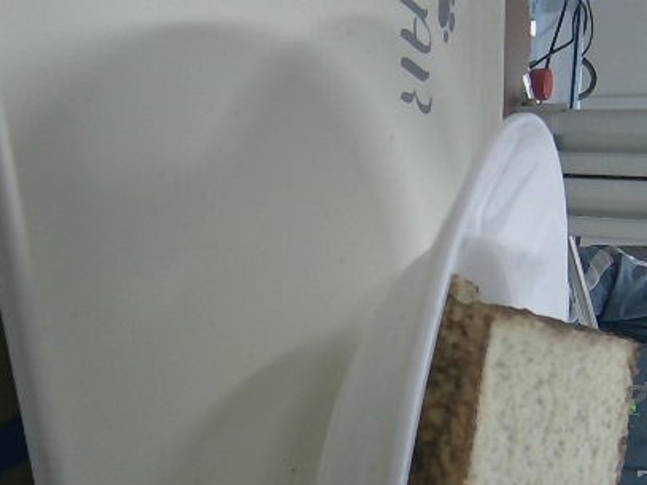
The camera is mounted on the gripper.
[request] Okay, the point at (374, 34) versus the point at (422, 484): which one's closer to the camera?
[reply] the point at (422, 484)
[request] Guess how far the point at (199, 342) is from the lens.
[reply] 185 mm
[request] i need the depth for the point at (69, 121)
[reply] 144 mm
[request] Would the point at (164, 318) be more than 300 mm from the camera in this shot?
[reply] nope
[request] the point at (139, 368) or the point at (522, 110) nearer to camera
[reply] the point at (139, 368)
